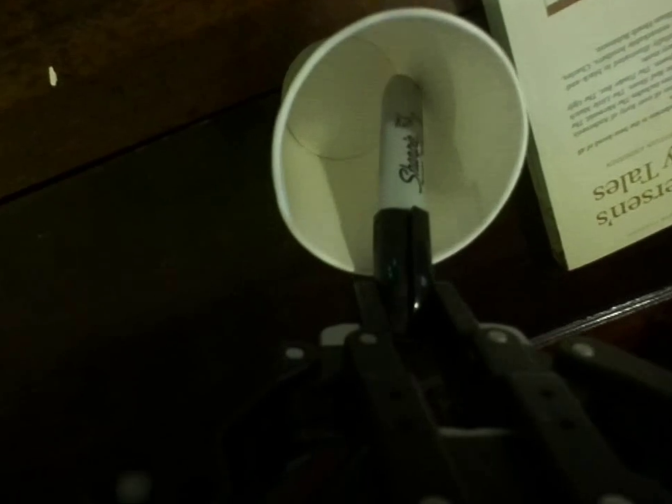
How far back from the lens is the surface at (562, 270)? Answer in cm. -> The camera is 34.7 cm from the surface at (562, 270).
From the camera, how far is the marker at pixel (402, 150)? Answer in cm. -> Close to 18.9 cm.
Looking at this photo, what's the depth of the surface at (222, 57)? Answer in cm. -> Approximately 25.5 cm.
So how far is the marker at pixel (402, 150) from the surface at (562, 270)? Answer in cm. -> The distance is about 20.8 cm.
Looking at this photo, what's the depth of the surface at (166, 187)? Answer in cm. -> Roughly 27.6 cm from the viewpoint.
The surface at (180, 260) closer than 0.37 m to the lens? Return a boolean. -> True
